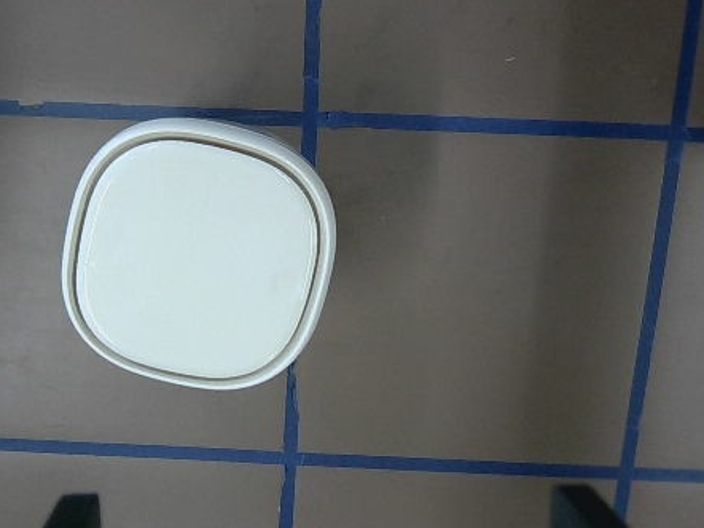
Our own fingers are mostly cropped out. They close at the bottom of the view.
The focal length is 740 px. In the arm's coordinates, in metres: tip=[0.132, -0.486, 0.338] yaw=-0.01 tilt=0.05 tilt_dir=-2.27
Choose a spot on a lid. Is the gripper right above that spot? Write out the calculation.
Lid: pixel (196, 265)
Spot straight below the gripper: (306, 301)
Error right in the image ~ -0.053 m
Error up in the image ~ 0.019 m
Image right, in the arm's axes = (cos(yaw), sin(yaw)) = (cos(-0.01), sin(-0.01)) = (1.000, -0.010)
Image up, in the arm's axes = (-sin(yaw), cos(yaw)) = (0.010, 1.000)
Move = error right * image right + error up * image up = -0.053 * (1.000, -0.010) + 0.019 * (0.010, 1.000) = (-0.053, 0.020) m
Goal = tip + move = (0.132, -0.486) + (-0.053, 0.020) = (0.079, -0.466) m
Distance to move = sqrt((-0.053)**2 + 0.020**2) = 0.057 m
Lined up (within 0.02 m)? 0.057 >= 0.02, so no
